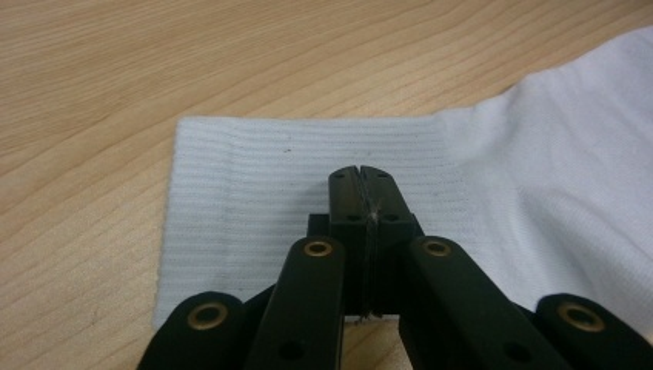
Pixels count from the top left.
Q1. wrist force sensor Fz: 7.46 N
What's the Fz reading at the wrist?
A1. The wrist Fz reading is 7.46 N.

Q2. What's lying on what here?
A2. White ribbed fabric is lying on a wood-grain surface.

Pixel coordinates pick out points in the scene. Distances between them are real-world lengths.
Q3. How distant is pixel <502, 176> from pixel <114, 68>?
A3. Taking depth into account, pixel <114, 68> and pixel <502, 176> are 161 mm apart.

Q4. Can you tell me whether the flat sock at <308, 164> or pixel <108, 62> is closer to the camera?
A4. Weighing the flat sock at <308, 164> against pixel <108, 62> for camera distance, the nearer is the flat sock at <308, 164>.

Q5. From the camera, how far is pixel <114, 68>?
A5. From the viewpoint of this photo, pixel <114, 68> is 141 mm away.

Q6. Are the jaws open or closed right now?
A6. Closed, fingertips together.

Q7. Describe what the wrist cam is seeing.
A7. A black gripper is over a white piece of fabric with a ribbed band, lying on a light wood-grain surface.

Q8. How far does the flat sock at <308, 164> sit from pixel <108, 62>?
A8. The straight-line distance between pixel <108, 62> and the flat sock at <308, 164> is 100 mm.

